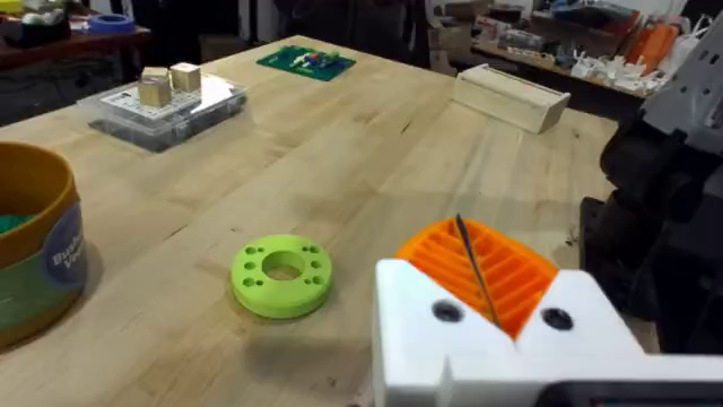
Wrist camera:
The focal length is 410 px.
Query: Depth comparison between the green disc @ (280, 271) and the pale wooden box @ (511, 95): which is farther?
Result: My answer is the pale wooden box.
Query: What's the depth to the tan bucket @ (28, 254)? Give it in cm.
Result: The depth is 25.8cm.
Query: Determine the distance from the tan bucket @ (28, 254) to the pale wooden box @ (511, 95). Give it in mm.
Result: Just about 710mm.
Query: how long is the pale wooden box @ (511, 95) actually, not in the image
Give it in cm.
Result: Roughly 20.0cm at its longest.
